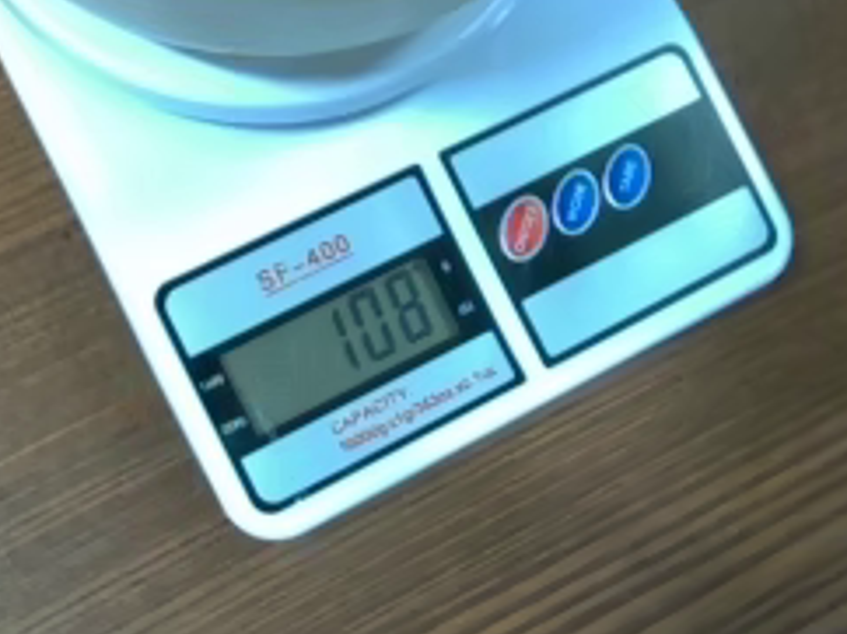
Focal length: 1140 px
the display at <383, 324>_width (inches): 0.8
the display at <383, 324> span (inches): 2.0
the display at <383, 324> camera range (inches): 10.0
